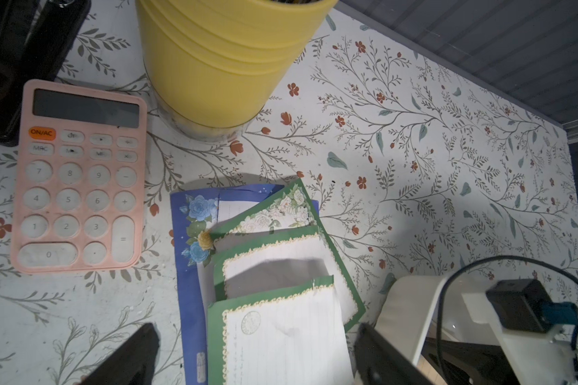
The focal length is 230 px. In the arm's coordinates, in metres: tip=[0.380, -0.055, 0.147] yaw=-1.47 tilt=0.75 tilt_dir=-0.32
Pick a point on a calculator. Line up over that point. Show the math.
Calculator: pixel (81, 164)
Where the gripper would land: (207, 291)
Gap right in the image ≈ -0.105 m
Gap up in the image ≈ 0.098 m
Image right, in the arm's axes = (cos(yaw), sin(yaw)) = (cos(-1.47), sin(-1.47)) = (0.101, -0.995)
Image up, in the arm's axes = (-sin(yaw), cos(yaw)) = (0.995, 0.101)
Move = gap right · image right + gap up · image up = -0.105 · (0.101, -0.995) + 0.098 · (0.995, 0.101) = (0.087, 0.114) m
Goal = tip + move = (0.380, -0.055) + (0.087, 0.114) = (0.467, 0.059) m
Distance to move = √(0.087² + 0.114²) = 0.143 m
Lined up already (within 0.02 m)? 0.143 ≥ 0.02, so no
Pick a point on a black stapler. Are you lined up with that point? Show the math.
Black stapler: pixel (6, 52)
Where the gripper would land: (207, 291)
Gap right in the image ≈ -0.149 m
Gap up in the image ≈ 0.160 m
Image right, in the arm's axes = (cos(yaw), sin(yaw)) = (cos(-1.47), sin(-1.47)) = (0.101, -0.995)
Image up, in the arm's axes = (-sin(yaw), cos(yaw)) = (0.995, 0.101)
Move = gap right · image right + gap up · image up = -0.149 · (0.101, -0.995) + 0.160 · (0.995, 0.101) = (0.144, 0.164) m
Goal = tip + move = (0.380, -0.055) + (0.144, 0.164) = (0.524, 0.109) m
Distance to move = √(0.144² + 0.164²) = 0.218 m
Lined up (within 0.02 m)? 0.218 ≥ 0.02, so no
